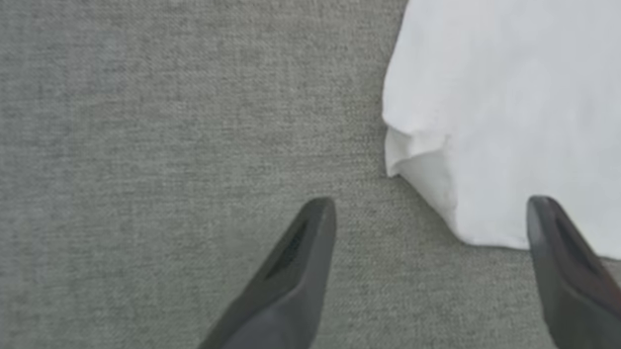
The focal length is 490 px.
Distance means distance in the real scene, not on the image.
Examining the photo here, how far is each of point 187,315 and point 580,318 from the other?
95mm

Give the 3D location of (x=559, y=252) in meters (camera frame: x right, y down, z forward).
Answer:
(0.044, 0.014, 0.079)

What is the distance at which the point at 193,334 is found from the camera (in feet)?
0.421

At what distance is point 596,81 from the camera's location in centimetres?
13.1

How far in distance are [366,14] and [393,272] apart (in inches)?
2.92

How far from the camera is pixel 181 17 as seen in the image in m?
0.140

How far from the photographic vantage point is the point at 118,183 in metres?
0.133

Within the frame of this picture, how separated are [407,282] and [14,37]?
120mm

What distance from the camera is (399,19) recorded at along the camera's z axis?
14.0 cm

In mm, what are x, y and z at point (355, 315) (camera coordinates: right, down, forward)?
(12, 38, 129)

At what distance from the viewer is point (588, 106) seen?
0.130 meters

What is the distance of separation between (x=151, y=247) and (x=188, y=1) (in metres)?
0.067

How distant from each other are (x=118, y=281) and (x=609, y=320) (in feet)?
0.367

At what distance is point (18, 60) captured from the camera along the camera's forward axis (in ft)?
0.452

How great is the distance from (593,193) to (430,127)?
0.178 feet

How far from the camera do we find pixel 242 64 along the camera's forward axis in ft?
0.451

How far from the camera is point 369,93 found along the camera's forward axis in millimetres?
136

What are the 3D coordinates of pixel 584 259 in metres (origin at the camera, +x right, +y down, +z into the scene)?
(0.047, 0.015, 0.076)
